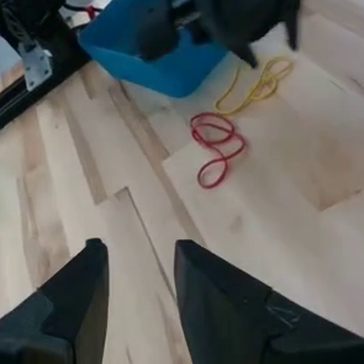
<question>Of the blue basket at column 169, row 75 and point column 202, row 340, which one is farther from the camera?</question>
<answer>The blue basket at column 169, row 75</answer>
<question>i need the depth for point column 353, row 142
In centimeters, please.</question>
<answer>35.1 cm</answer>
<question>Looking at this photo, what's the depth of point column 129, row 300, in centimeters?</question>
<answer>35.1 cm</answer>
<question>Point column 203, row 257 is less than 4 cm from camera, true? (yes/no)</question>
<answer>No</answer>
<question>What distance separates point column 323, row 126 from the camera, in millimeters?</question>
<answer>371 mm</answer>
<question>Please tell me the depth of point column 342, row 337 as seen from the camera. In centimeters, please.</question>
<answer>6.4 cm</answer>
